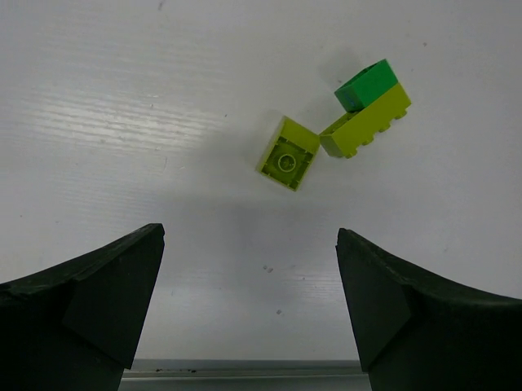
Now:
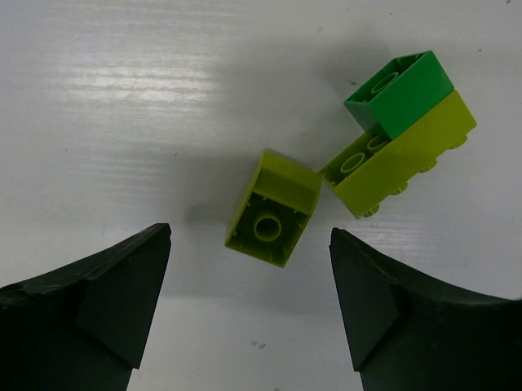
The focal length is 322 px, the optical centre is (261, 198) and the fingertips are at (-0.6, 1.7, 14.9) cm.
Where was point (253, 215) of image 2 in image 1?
[278, 153]
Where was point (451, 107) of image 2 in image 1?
[397, 92]
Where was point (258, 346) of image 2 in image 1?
[268, 270]
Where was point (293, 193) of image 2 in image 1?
[304, 140]
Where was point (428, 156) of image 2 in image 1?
[384, 120]
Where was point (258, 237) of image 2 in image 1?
[280, 168]
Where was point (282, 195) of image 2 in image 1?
[297, 140]
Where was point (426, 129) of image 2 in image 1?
[383, 103]
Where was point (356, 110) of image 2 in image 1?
[342, 93]
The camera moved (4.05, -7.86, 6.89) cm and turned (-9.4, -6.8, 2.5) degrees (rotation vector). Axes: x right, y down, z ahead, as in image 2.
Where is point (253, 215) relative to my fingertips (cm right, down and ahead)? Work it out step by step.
Match in image 1: (278, 153)
Lens distortion: small
Without the rotation = (278, 153) rotated by (9.4, 6.8, -2.5) degrees = (315, 95)
Shift in y = 95 - 215 = -120 px
Pixels from centre = 95 - 198 = -103 px
Depth = (focal length * move down - pixels from centre * move ahead) / shift = (322 * (-7.86) - (-103) * 6.89) / (-120) = (-2530.92 - (-709.67)) / (-120) = -1821.25 / (-120) = 15.2 cm
Right of the camera = (x - centre x) * depth / focal length = (253 - 261) * 15.2 / 322 = -0.4 cm
Down from the camera = (y - centre y) * depth / focal length = (215 - 198) * 15.2 / 322 = 0.8 cm
Offset = (right, down, depth) - fingertips = (-0.4, 0.8, 15.2) - (-0.6, 1.7, 14.9) = (0.2, -0.9, 0.3) cm
Between the fingers? maybe
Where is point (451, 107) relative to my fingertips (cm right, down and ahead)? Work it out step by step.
Match in image 1: (397, 92)
Lens distortion: small
Without the rotation = (397, 92) rotated by (9.4, 6.8, -2.5) degrees = (451, 13)
Shift in y = 13 - 107 = -94 px
Pixels from centre = 13 - 198 = -185 px
Depth = (focal length * move down - pixels from centre * move ahead) / shift = (322 * (-7.86) - (-185) * 6.89) / (-94) = (-2530.92 - (-1274.65)) / (-94) = -1256.27 / (-94) = 13.4 cm
Right of the camera = (x - centre x) * depth / focal length = (451 - 261) * 13.4 / 322 = 7.9 cm
Down from the camera = (y - centre y) * depth / focal length = (107 - 198) * 13.4 / 322 = -3.8 cm
Offset = (right, down, depth) - fingertips = (7.9, -3.8, 13.4) - (-0.6, 1.7, 14.9) = (8.5, -5.5, -1.5) cm
Between the fingers? no
